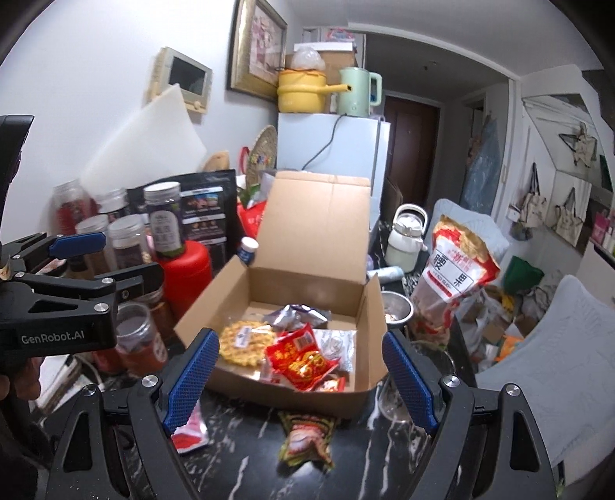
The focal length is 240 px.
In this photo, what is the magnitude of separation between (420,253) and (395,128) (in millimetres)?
3310

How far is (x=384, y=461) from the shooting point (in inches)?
8.50

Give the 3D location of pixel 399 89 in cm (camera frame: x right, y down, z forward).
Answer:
(139.1, -242.8, 282.3)

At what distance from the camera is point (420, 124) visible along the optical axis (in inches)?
122.58

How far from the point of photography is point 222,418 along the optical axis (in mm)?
263

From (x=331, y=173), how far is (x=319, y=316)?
0.801 metres

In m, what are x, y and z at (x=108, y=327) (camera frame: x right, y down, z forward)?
(-0.083, 0.031, 0.070)

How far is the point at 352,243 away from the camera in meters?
0.479

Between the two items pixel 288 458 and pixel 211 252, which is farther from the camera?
pixel 211 252

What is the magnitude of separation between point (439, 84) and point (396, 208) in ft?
7.711

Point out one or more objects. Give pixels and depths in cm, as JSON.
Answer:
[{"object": "white packet", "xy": [337, 341], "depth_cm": 36.2}, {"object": "steel bowl", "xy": [395, 310], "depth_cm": 47.8}, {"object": "open cardboard box", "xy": [318, 232], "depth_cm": 49.3}, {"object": "red packet", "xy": [302, 357], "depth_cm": 33.1}, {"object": "yellow waffle packet", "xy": [244, 341], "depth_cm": 32.1}, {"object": "big cashew bag", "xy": [458, 267], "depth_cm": 36.4}]

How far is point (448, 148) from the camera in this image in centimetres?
282.3

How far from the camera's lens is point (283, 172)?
56.6cm

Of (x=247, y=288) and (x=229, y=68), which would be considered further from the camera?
(x=229, y=68)

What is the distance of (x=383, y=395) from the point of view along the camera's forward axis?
0.300m

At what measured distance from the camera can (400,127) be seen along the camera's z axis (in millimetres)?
3247

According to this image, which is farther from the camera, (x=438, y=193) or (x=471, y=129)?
(x=438, y=193)

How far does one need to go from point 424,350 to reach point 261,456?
0.265 meters
